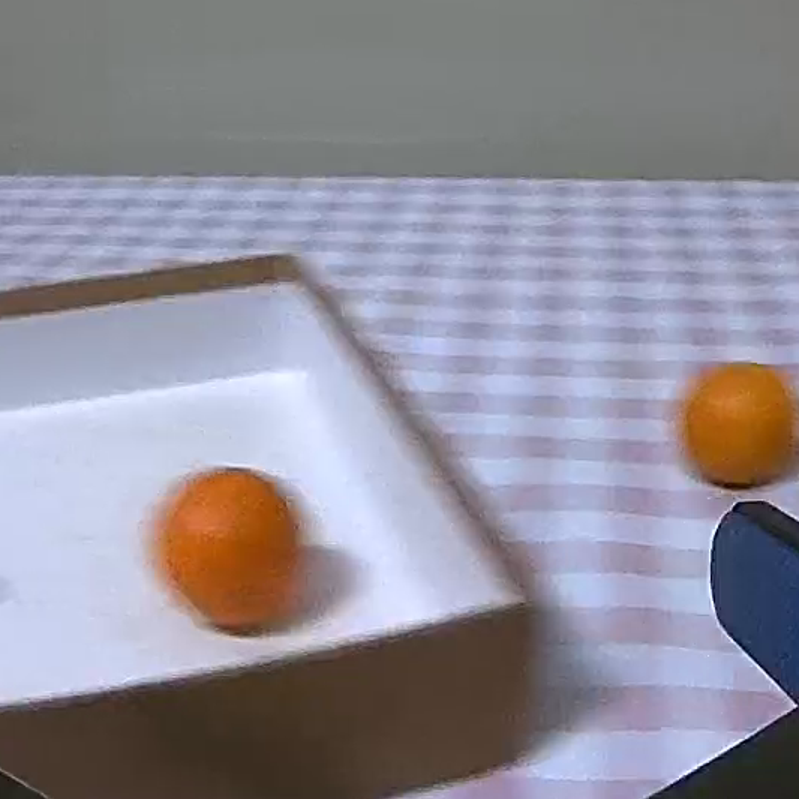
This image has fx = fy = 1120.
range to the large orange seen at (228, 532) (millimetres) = 252
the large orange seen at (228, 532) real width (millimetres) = 34
